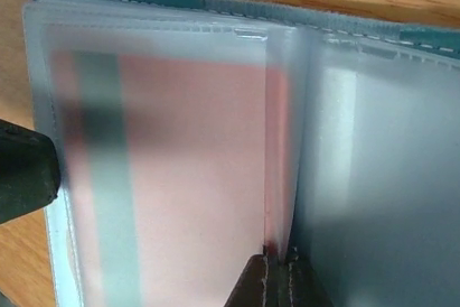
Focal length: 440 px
Q: What planar move lines the claw up with the slate blue-grey bifold card holder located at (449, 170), no forward motion (inches)?
A: right 1.1 inches, then up 1.3 inches
